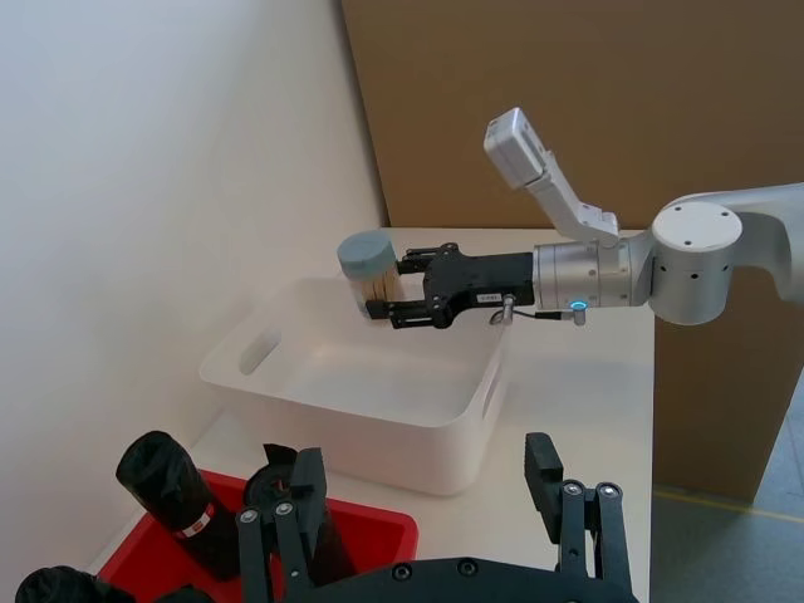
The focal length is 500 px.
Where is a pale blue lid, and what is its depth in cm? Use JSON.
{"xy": [367, 254], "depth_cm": 43.9}
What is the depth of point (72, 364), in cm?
45.9
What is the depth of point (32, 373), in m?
0.428
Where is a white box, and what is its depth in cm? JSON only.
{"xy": [397, 405], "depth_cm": 58.4}
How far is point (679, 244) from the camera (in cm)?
36.1
